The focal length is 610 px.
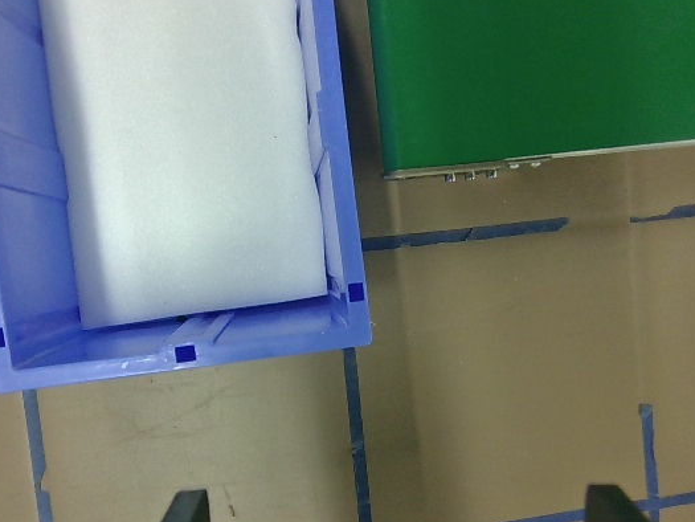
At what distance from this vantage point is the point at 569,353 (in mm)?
491

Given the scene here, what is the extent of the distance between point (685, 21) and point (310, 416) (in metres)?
0.385

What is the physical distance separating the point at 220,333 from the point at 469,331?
0.210 metres

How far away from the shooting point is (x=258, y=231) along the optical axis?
0.430 meters

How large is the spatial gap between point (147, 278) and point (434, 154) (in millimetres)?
212

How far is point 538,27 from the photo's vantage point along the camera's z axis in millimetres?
408

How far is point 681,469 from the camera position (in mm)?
502

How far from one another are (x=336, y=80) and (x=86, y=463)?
0.343 meters

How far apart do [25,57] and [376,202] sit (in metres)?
0.253

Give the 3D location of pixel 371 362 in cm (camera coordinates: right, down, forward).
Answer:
(1.9, 7.9, 47.8)

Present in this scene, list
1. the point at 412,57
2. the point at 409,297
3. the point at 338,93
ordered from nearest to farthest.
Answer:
the point at 338,93, the point at 412,57, the point at 409,297

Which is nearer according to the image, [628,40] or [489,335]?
[628,40]

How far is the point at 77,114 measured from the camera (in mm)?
416

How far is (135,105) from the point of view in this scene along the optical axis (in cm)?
42.0

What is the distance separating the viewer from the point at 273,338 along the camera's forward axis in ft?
1.094

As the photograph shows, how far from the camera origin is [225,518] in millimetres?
472

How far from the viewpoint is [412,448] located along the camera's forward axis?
483 millimetres

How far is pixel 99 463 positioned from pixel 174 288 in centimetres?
15.7

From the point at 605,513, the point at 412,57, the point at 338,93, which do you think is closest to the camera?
the point at 605,513

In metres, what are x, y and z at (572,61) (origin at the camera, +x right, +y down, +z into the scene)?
(0.149, -0.132, 0.410)

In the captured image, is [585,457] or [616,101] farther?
[585,457]

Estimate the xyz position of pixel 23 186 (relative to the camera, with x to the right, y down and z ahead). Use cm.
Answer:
(-18.8, -4.3, 35.7)

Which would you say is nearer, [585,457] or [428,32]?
[428,32]
